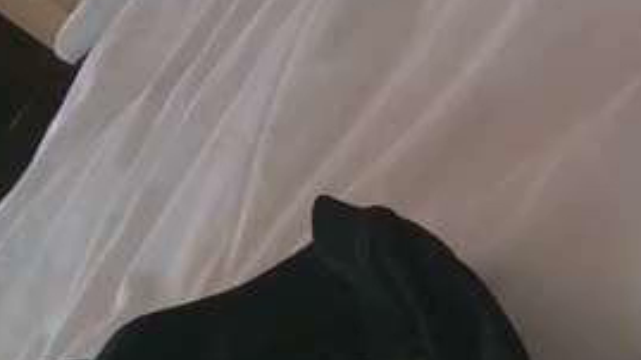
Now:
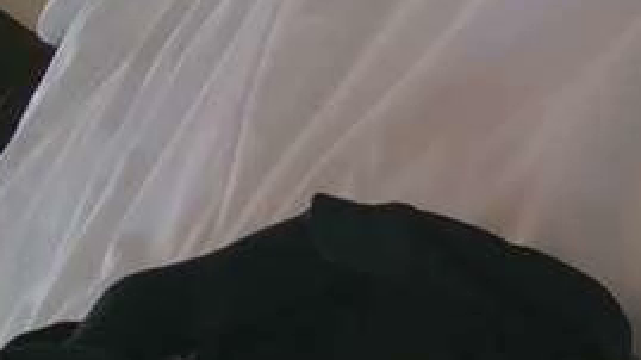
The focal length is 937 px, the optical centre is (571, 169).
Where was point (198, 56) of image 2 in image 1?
[213, 93]
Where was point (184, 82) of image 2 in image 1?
[199, 119]
